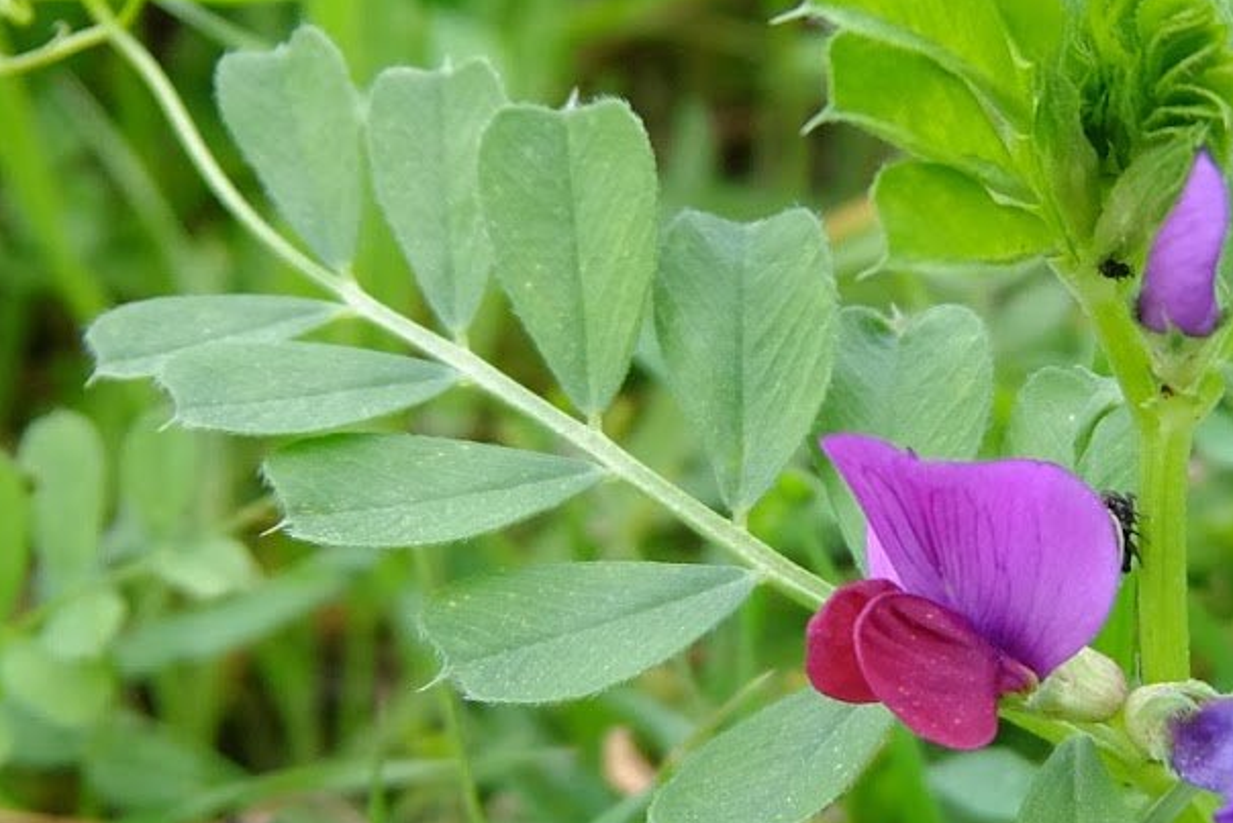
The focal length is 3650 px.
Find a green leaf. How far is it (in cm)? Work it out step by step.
Position in the image: (574, 627)
Edges: (433, 650), (750, 591)
Size in the image = sqrt((750 - 433)^2 + (650 - 591)^2) = 322 px
Physical size: about 1.9 cm
Distance from the camera = focal length * physical size / size in the image = 3650 * 1.9 / 322 = 21.5 cm
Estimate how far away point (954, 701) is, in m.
0.20
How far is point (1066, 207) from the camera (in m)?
0.20
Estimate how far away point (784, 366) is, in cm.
22.3
